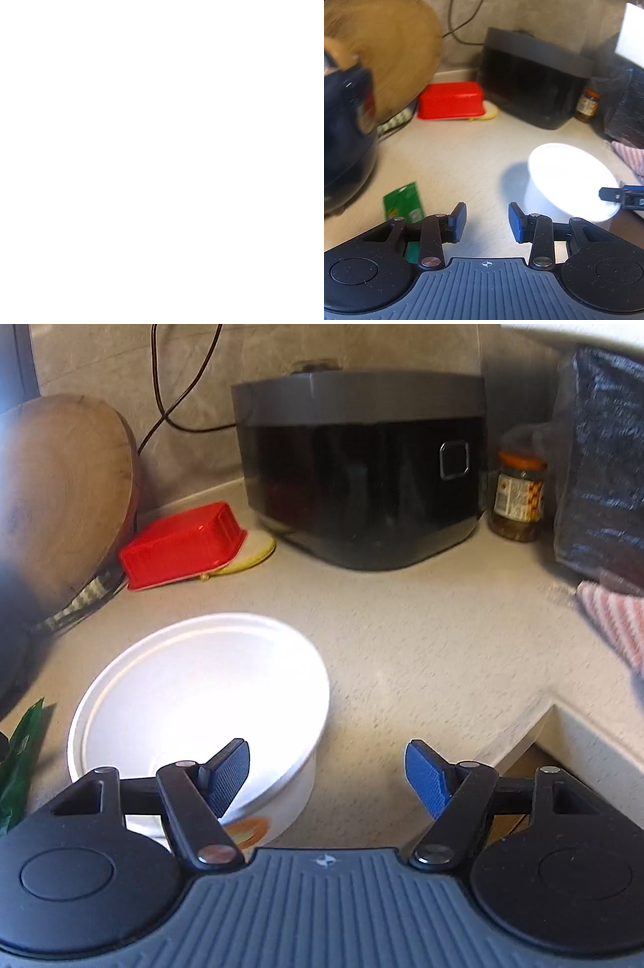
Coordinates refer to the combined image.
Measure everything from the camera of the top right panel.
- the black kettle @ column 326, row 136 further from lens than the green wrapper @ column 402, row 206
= nope
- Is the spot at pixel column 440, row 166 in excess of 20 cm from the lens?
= yep
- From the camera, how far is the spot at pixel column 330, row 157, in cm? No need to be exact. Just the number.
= 18
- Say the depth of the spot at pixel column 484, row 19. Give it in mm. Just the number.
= 575
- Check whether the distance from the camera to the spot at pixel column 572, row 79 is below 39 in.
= yep
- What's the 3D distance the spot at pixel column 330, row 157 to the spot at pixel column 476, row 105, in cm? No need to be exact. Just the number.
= 35
